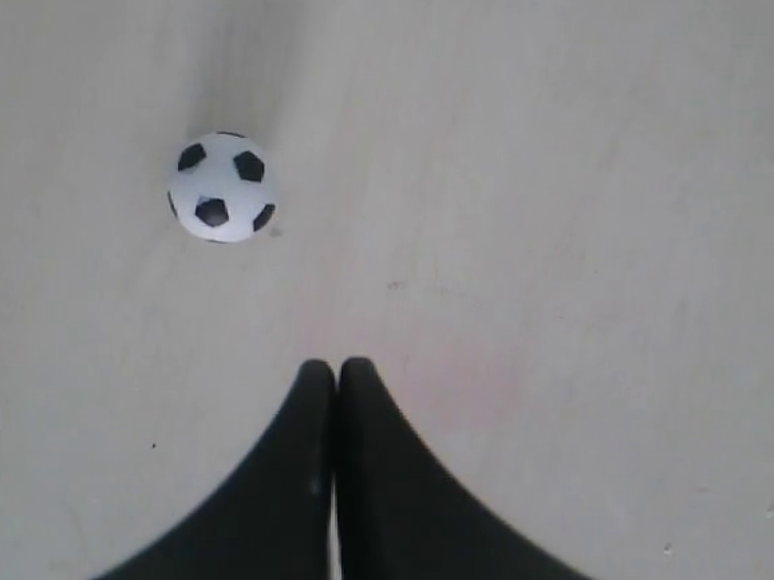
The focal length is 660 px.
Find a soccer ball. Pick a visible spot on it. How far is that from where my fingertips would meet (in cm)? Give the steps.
Where the fingertips would meet: pixel (340, 407), depth: about 12.0 cm
Soccer ball: pixel (221, 192), depth: about 19.3 cm
Forward = object depth - fingertip depth = 19.3 - 12.0 = 7.3 cm
Right of the fingertips: about -3.5 cm
Down from the fingertips: about -4.4 cm
Distance = sqrt(forward^2 + right^2 + down^2) = sqrt(7.3^2 + (-3.5)^2 + (-4.4)^2) = 9.2 cm
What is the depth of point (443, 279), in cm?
25.6
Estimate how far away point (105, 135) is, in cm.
21.7
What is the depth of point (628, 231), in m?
0.28
